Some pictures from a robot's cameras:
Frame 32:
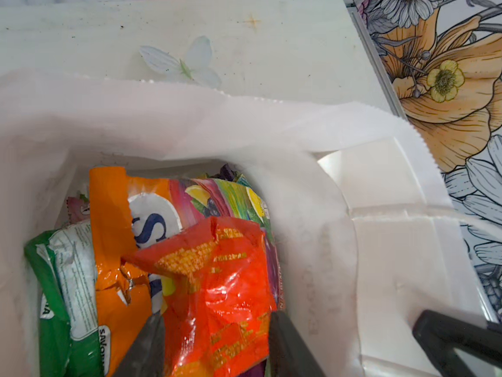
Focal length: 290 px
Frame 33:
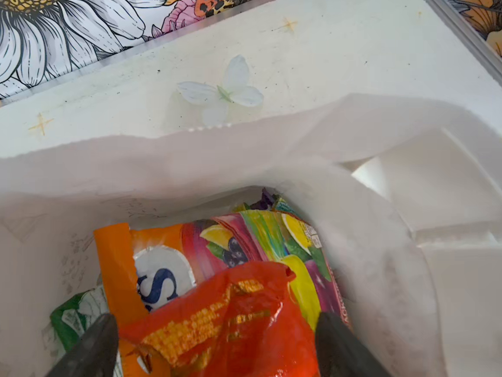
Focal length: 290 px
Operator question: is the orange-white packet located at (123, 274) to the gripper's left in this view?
Yes
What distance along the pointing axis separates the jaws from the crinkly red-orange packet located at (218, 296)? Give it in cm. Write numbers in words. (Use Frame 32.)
Four centimetres
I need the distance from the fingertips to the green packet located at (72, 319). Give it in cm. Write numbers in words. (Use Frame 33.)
Eleven centimetres
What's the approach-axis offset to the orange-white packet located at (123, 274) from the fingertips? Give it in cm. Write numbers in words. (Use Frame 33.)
Four centimetres
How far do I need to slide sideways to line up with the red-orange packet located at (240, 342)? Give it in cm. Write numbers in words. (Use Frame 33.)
One centimetre right
